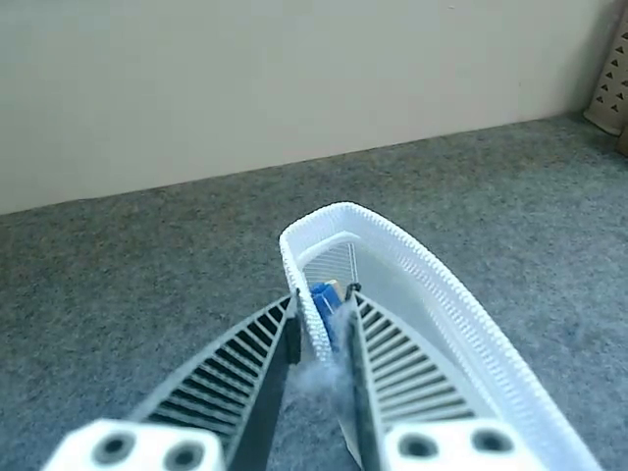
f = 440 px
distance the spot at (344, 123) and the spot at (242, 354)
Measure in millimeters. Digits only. 516
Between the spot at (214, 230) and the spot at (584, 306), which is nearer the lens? spot at (584, 306)
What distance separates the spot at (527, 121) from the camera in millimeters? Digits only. 656
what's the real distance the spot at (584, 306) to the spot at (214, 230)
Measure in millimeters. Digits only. 372
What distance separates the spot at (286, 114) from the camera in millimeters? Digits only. 559
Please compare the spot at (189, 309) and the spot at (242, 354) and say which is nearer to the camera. spot at (242, 354)
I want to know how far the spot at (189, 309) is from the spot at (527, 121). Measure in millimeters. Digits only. 545
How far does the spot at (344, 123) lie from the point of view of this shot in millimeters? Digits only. 593
